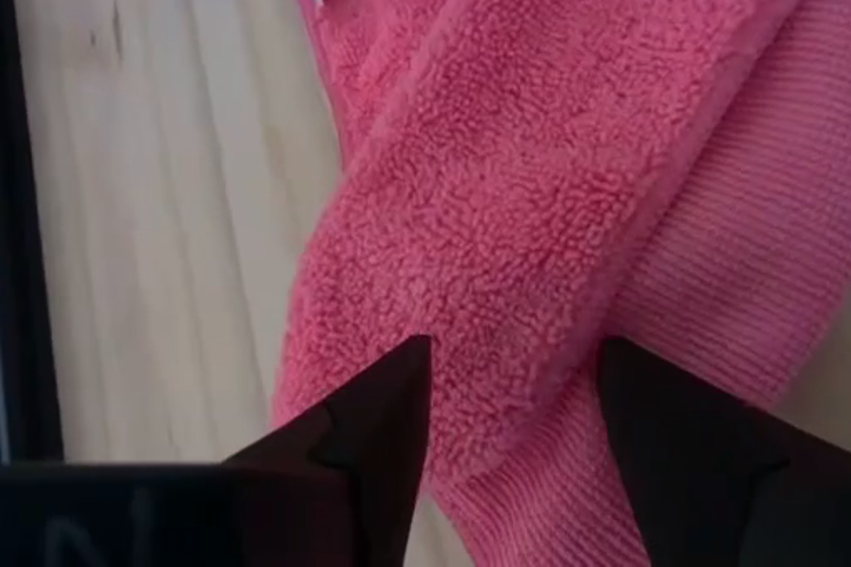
- Fingers up or down in cam image for the pink towel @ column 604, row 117: up
- TCP to the pink towel along tool axis (millimetres): 21
- L/R offset from the jaws to the pink towel (millimetres): right: 16
